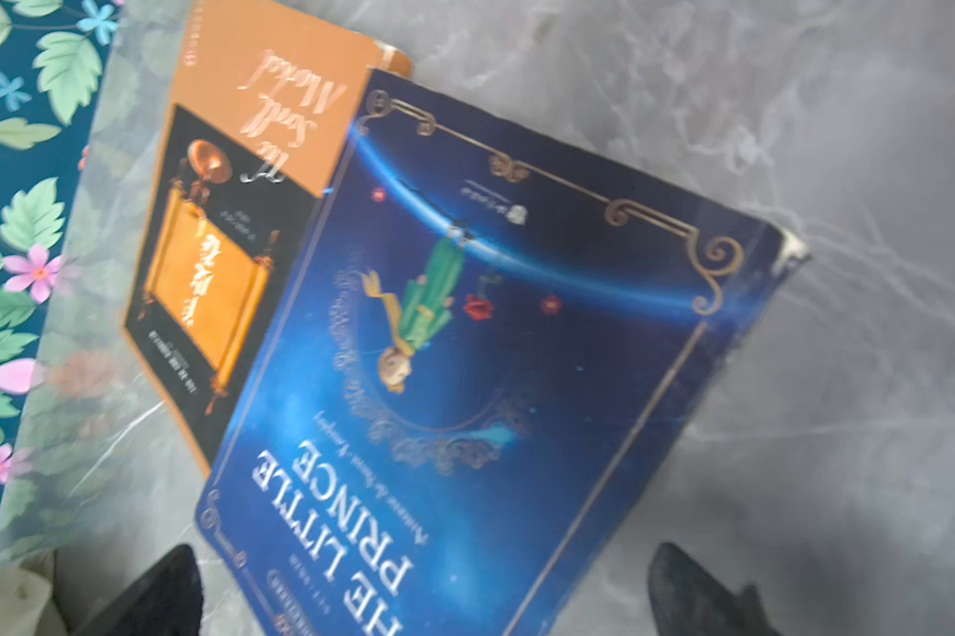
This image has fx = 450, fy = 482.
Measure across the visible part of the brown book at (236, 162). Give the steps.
Real size ≈ 21.6 cm
Edges: (139, 356), (310, 16)
Size in the image = √((310 − 139)² + (356 − 16)²) = 381 px
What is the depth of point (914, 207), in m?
0.094
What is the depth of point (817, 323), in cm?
10.2
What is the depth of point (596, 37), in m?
0.141
